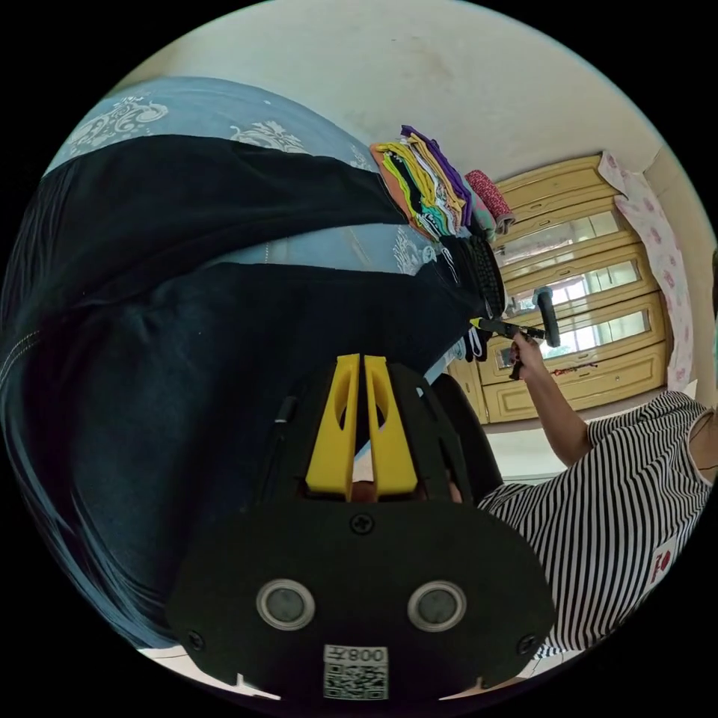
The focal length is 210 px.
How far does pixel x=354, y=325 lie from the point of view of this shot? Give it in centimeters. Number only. 43
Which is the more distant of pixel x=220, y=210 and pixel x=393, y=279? pixel x=393, y=279
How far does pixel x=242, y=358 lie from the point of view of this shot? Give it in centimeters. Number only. 24
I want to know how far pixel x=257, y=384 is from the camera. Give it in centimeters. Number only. 26
